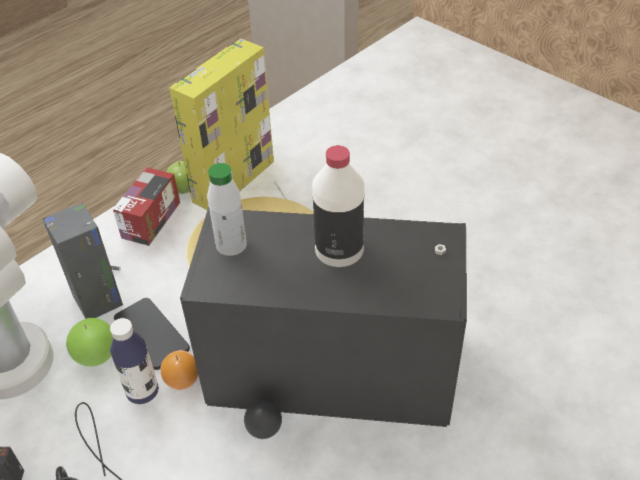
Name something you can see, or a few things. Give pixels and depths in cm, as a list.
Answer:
- box [224,118]: 143.0 cm
- bottle [338,210]: 100.6 cm

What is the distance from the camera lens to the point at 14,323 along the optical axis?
121.1cm

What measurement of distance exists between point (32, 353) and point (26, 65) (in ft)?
8.24

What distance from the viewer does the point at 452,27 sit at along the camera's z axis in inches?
76.81

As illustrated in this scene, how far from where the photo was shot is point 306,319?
3.431 feet

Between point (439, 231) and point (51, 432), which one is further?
point (51, 432)

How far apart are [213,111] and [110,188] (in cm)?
158.3

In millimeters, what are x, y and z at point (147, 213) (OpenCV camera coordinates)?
(-312, -48, 1438)

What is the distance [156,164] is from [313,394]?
6.401 feet

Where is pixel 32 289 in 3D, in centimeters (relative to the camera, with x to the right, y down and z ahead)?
(-50.9, 8.8, 140.9)

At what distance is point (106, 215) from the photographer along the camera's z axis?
1.54 m

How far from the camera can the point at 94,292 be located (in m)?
1.32

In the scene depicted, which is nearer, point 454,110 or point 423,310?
point 423,310

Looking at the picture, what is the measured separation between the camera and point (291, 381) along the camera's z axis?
1154mm

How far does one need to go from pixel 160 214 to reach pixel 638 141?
98.2 cm

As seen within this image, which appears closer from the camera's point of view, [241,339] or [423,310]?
[423,310]

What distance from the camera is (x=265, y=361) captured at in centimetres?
112.6

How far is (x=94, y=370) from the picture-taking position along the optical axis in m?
1.28
